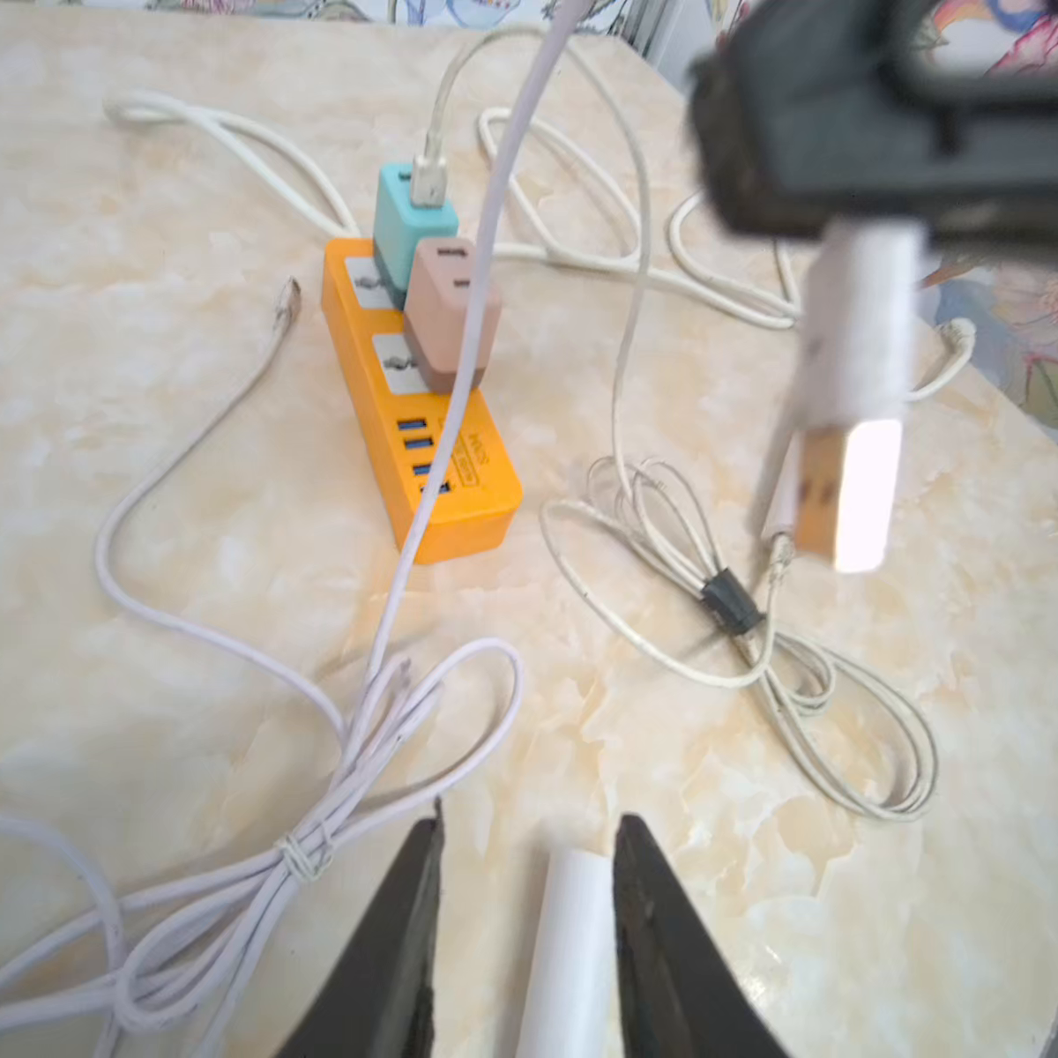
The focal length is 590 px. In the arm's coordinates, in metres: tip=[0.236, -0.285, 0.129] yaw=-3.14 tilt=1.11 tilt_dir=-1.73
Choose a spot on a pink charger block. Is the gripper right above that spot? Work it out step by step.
Pink charger block: at (436, 302)
Going straight down, the gripper lands at: (415, 907)
Offset right in the picture ≈ -0.023 m (measured in the arm's xy plane; from this camera angle, the point appears right of the landing spot)
Offset up in the picture ≈ 0.183 m
Picture right, in the arm's axes = (cos(yaw), sin(yaw)) = (cos(-3.14), sin(-3.14)) = (-1.000, -0.002)
Picture up, in the arm's axes = (-sin(yaw), cos(yaw)) = (0.002, -1.000)
Move = offset right × picture right + offset up × picture up = -0.023 × (-1.000, -0.002) + 0.183 × (0.002, -1.000) = (0.023, -0.183) m
Goal = tip + move = (0.236, -0.285) + (0.023, -0.183) = (0.259, -0.468) m
Distance to move = √(0.023² + (-0.183)²) = 0.184 m
Lined up (within 0.02 m)? 0.184 ≥ 0.02, so no
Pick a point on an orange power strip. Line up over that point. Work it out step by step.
Orange power strip: at (401, 413)
Going straight down, the gripper lands at: (415, 907)
Offset right in the picture ≈ -0.029 m
Offset up in the picture ≈ 0.163 m
Picture right, in the arm's axes = (cos(yaw), sin(yaw)) = (cos(-3.14), sin(-3.14)) = (-1.000, -0.002)
Picture up, in the arm's axes = (-sin(yaw), cos(yaw)) = (0.002, -1.000)
Move = offset right × picture right + offset up × picture up = -0.029 × (-1.000, -0.002) + 0.163 × (0.002, -1.000) = (0.029, -0.163) m
Goal = tip + move = (0.236, -0.285) + (0.029, -0.163) = (0.265, -0.448) m
Distance to move = √(0.029² + (-0.163)²) = 0.166 m
Lined up to begin with (within 0.02 m)? 0.166 ≥ 0.02, so no
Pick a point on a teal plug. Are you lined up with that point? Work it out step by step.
Teal plug: at (407, 222)
Going straight down, the gripper lands at: (415, 907)
Offset right in the picture ≈ -0.040 m
Offset up in the picture ≈ 0.220 m
Picture right, in the arm's axes = (cos(yaw), sin(yaw)) = (cos(-3.14), sin(-3.14)) = (-1.000, -0.002)
Picture up, in the arm's axes = (-sin(yaw), cos(yaw)) = (0.002, -1.000)
Move = offset right × picture right + offset up × picture up = -0.040 × (-1.000, -0.002) + 0.220 × (0.002, -1.000) = (0.040, -0.220) m
Goal = tip + move = (0.236, -0.285) + (0.040, -0.220) = (0.276, -0.505) m
Distance to move = √(0.040² + (-0.220)²) = 0.224 m
Lined up (within 0.02 m)? 0.224 ≥ 0.02, so no
